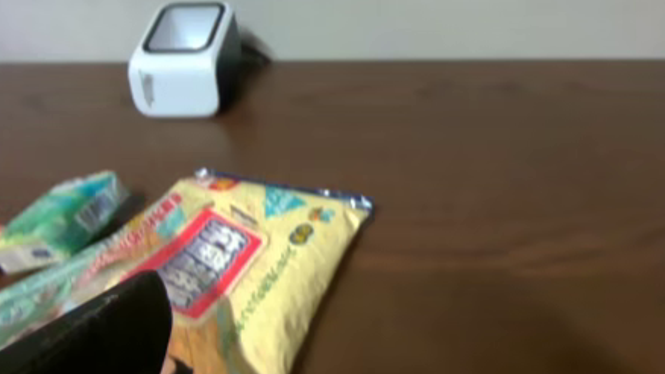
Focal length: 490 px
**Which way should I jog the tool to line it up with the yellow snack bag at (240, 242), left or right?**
left

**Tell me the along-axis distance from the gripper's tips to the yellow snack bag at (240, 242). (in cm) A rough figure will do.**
16 cm

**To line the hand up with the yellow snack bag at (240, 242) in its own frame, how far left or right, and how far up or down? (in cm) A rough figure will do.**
left 10 cm; down 11 cm

